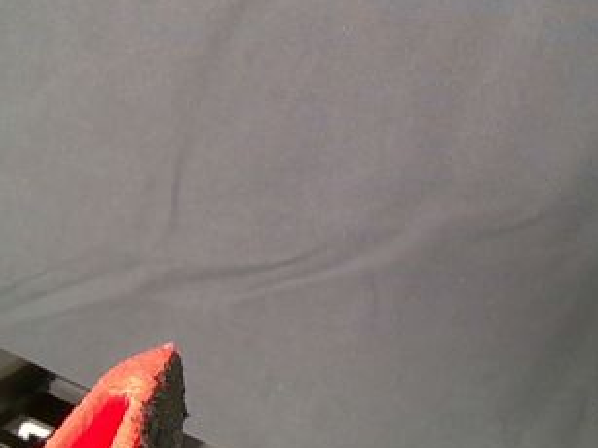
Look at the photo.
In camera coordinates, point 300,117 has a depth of 25 cm.
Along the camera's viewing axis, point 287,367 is 28 cm out.
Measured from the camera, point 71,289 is 29 cm away.
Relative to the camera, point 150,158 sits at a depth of 27 cm.
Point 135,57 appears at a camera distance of 26 cm.
